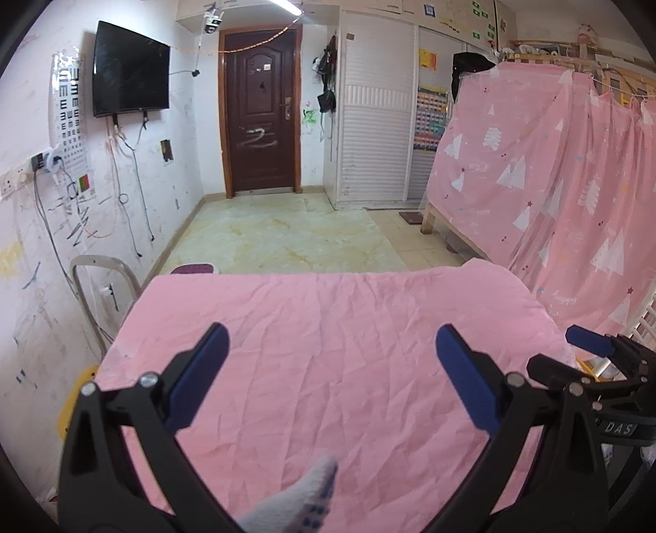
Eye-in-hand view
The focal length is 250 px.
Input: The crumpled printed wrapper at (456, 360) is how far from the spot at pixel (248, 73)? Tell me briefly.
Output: I don't see a crumpled printed wrapper.
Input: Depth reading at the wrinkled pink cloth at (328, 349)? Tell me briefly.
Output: About 0.8ft.
